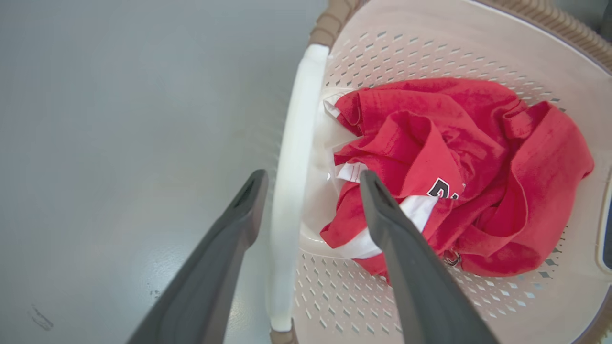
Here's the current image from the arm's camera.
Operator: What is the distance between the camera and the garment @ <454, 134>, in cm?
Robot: 17.6 cm
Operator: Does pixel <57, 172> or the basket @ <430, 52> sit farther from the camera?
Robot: pixel <57, 172>
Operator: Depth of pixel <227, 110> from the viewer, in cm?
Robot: 22.8 cm
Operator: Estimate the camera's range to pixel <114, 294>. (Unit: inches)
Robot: 8.3 in
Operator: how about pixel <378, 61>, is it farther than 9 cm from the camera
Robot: yes
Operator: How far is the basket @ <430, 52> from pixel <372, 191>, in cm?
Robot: 12.6 cm
